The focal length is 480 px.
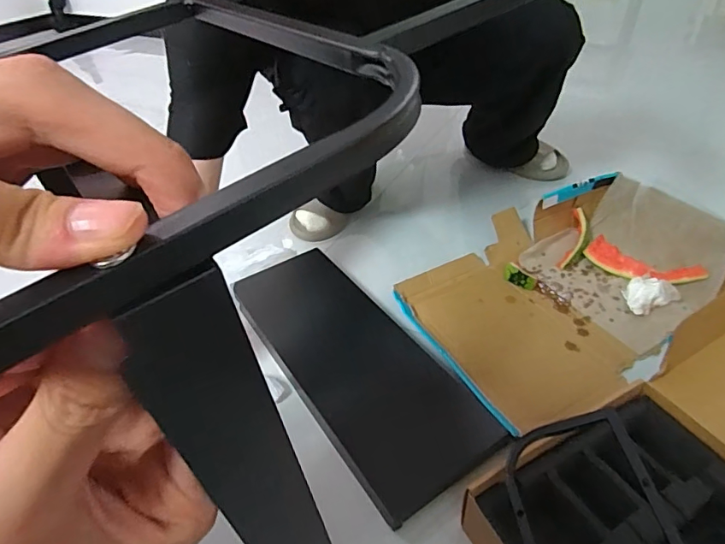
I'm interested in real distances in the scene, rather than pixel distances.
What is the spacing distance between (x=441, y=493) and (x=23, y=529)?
0.485 m

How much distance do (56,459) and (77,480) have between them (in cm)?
1.3

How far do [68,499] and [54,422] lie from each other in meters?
0.025

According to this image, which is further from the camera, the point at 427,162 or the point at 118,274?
the point at 427,162

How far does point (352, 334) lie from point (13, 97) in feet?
2.032

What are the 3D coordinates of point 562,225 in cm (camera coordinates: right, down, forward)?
(37.8, -8.8, 88.9)

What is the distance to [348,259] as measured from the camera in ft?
2.994

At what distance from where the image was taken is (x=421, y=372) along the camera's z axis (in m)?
0.638

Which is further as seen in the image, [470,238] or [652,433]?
[470,238]

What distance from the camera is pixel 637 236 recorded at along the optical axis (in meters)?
0.845

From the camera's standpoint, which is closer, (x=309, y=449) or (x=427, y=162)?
(x=309, y=449)

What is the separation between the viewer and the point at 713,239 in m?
0.741

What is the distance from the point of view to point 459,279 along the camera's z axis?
81.7 centimetres

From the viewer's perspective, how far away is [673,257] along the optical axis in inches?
30.97

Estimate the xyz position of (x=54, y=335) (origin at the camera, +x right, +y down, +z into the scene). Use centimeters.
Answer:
(-6.1, 1.3, 9.8)

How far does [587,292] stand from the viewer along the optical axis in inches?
30.59

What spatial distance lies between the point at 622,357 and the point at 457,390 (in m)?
0.260

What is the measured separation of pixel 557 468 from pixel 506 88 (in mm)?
611

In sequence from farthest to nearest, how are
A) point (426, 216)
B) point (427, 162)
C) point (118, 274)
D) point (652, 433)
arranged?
point (427, 162) > point (426, 216) > point (652, 433) > point (118, 274)

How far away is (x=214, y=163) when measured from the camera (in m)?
0.617

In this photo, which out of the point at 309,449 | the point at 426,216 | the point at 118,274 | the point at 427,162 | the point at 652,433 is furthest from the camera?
the point at 427,162

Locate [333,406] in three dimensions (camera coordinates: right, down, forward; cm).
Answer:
(-3.8, 17.7, 63.2)

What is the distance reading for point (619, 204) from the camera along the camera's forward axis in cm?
87.3
